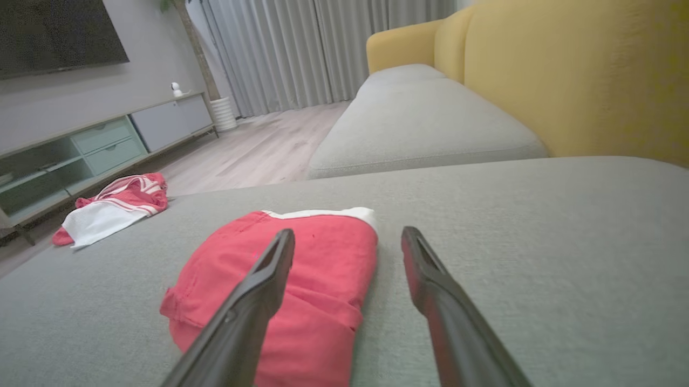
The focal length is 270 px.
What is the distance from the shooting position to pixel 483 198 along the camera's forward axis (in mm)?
313

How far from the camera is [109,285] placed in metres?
0.296

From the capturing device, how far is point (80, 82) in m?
1.961

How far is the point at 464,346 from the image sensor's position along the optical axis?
5.9 centimetres

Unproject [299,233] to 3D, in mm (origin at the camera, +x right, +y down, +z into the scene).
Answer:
(-40, 36, 232)

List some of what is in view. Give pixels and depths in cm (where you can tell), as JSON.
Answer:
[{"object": "TV cabinet", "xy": [80, 156], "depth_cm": 169.7}, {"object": "folded red garment", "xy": [291, 280]}]

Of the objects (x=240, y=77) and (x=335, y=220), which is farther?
(x=240, y=77)

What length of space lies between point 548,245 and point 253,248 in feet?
0.848

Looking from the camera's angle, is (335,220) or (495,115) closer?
(335,220)

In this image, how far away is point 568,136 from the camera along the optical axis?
1.729 ft

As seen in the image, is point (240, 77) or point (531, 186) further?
point (240, 77)

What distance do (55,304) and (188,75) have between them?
3363 mm

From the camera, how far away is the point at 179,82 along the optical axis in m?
2.870

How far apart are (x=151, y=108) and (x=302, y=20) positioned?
7.120 feet

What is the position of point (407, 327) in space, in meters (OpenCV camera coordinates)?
(0.046, 0.099, 0.186)

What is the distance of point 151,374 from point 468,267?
0.896 ft

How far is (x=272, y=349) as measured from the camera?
0.146 metres

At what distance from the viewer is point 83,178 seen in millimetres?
1761
